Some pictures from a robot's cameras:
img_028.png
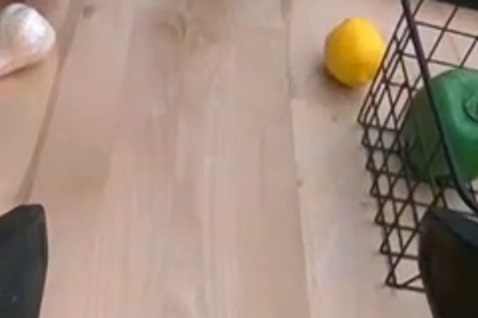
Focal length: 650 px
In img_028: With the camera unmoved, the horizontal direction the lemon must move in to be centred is left.
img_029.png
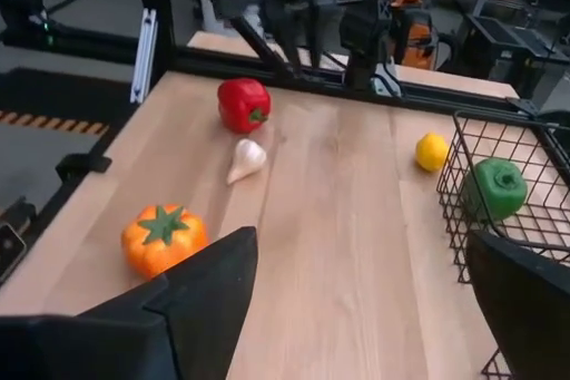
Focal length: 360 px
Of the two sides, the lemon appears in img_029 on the right.
